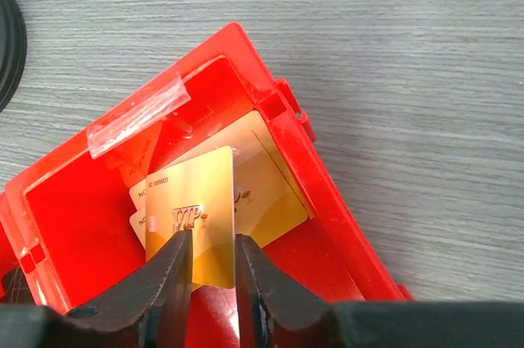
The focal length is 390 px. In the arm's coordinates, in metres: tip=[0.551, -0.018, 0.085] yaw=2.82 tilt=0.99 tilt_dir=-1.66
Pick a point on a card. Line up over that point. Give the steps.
Card: pixel (190, 188)
Where the gripper would land: (209, 240)
Error right in the image ≈ -0.010 m
Error up in the image ≈ 0.021 m
Image right, in the arm's axes = (cos(yaw), sin(yaw)) = (cos(2.82), sin(2.82)) = (-0.949, 0.316)
Image up, in the arm's axes = (-sin(yaw), cos(yaw)) = (-0.316, -0.949)
Move = error right × image right + error up × image up = -0.010 × (-0.949, 0.316) + 0.021 × (-0.316, -0.949) = (0.003, -0.023) m
New position = tip + move = (0.551, -0.018) + (0.003, -0.023) = (0.554, -0.041) m
Distance to move = √(0.003² + (-0.023)²) = 0.023 m
Lined up before the move (within 0.02 m)? 0.023 ≥ 0.02, so no
